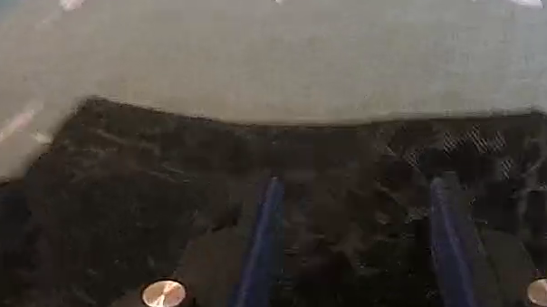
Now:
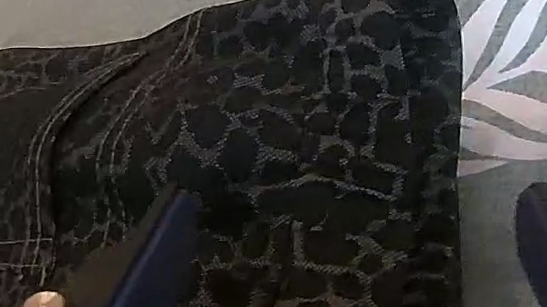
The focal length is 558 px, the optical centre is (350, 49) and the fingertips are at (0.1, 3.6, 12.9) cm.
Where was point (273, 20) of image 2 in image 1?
[460, 149]
